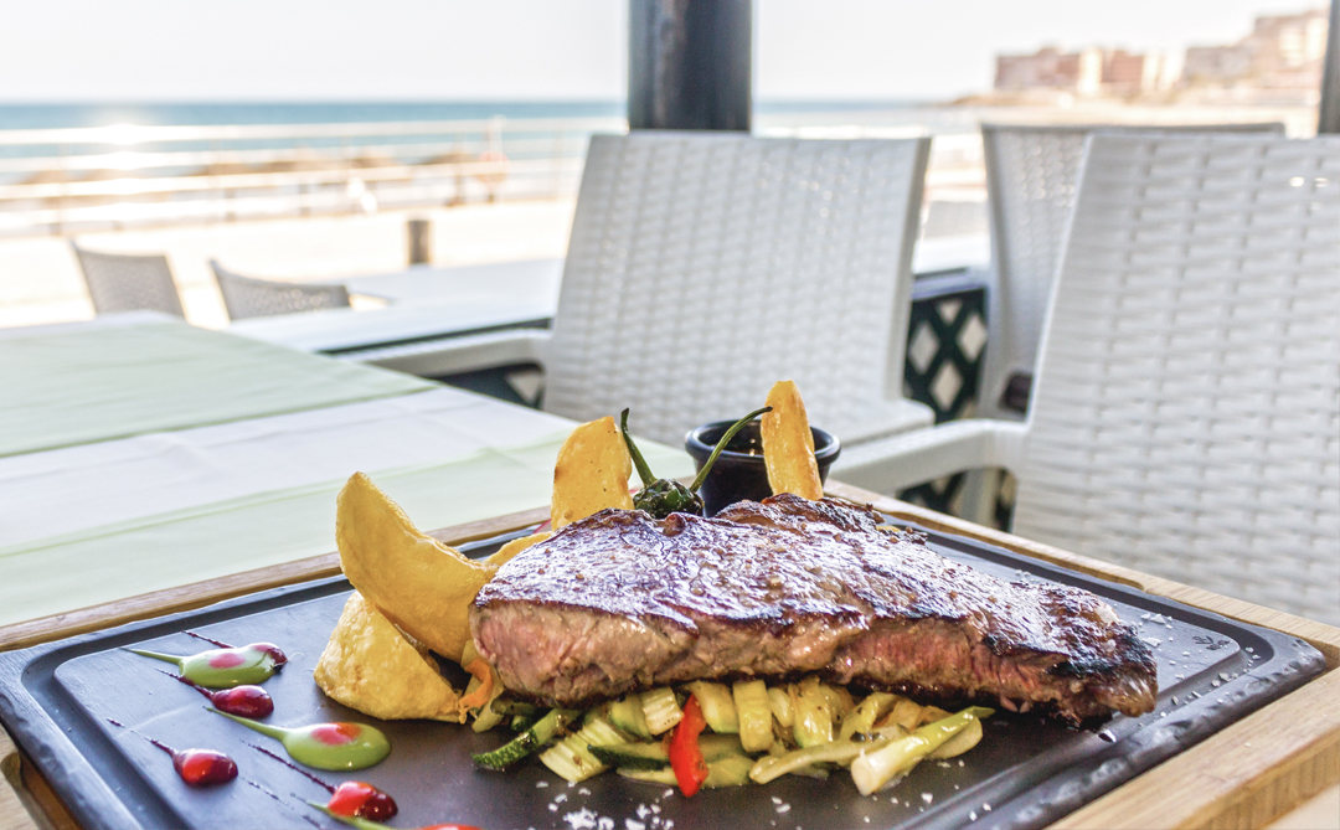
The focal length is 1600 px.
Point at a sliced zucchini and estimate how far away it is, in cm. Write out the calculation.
Location: (810, 758)
Edges: (750, 773), (890, 741)
Size in the image = √((890 − 750)² + (773 − 741)²) = 144 px
Real size ≈ 4.2 cm
Depth = focal length × real size / size in the image = 1600 × 4.2 / 144 = 46.7 cm
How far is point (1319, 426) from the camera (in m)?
0.912
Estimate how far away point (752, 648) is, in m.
0.473
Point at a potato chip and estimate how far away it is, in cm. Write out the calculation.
Location: (406, 568)
Edges: (339, 494), (469, 640)
Size in the image = √((469 − 339)² + (640 − 494)²) = 195 px
Real size ≈ 6.2 cm
Depth = focal length × real size / size in the image = 1600 × 6.2 / 195 = 50.9 cm
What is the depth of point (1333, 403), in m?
0.908
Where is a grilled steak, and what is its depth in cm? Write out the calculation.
Location: (792, 613)
Edges: (482, 592), (1145, 650)
Size in the image = √((1145 − 482)² + (650 − 592)²) = 666 px
Real size ≈ 20.1 cm
Depth = focal length × real size / size in the image = 1600 × 20.1 / 666 = 48.3 cm
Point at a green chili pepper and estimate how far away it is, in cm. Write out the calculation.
Location: (669, 488)
Edges: (633, 503), (771, 411)
Size in the image = √((771 − 633)² + (503 − 411)²) = 166 px
Real size ≈ 6.1 cm
Depth = focal length × real size / size in the image = 1600 × 6.1 / 166 = 58.8 cm
